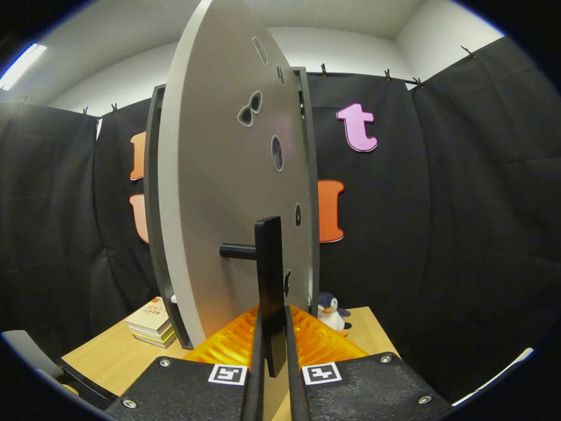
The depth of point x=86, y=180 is 0.24m.
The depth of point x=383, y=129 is 0.22m.
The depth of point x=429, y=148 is 0.21m.
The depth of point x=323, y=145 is 0.22m.
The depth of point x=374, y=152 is 0.22m.
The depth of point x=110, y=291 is 0.25m.
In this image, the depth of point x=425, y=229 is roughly 0.23m.
